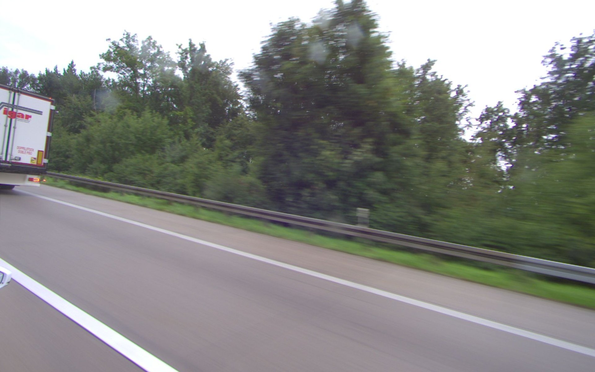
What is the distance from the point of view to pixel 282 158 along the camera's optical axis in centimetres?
1424

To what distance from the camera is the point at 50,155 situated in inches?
477

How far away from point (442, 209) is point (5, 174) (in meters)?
16.4

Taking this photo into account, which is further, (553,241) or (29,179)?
(29,179)

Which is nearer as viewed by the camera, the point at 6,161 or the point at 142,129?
the point at 6,161

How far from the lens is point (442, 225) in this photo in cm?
1086

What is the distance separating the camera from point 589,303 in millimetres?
6260

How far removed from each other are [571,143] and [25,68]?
779 inches

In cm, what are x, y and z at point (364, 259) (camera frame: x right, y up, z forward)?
(177, -169, 820)

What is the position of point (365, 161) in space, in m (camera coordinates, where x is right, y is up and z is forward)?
(2.77, 1.30, 12.68)

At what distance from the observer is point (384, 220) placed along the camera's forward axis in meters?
12.3

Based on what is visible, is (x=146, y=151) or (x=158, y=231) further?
(x=146, y=151)

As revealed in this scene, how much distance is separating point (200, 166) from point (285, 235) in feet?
38.4

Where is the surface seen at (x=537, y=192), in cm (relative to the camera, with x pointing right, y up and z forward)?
(850, 4, 1088)

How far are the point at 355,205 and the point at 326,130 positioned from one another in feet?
11.3

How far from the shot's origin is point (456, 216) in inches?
443

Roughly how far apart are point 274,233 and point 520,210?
9524mm

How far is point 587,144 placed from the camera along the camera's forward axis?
35.4 feet

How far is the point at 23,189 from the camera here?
37.8 ft

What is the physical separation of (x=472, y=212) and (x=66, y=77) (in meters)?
16.0

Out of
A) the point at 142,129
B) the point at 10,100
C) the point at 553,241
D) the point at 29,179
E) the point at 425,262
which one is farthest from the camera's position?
the point at 142,129

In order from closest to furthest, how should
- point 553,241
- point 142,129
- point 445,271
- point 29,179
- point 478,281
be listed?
point 478,281 → point 445,271 → point 553,241 → point 29,179 → point 142,129

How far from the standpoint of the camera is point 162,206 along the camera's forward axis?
1365 cm
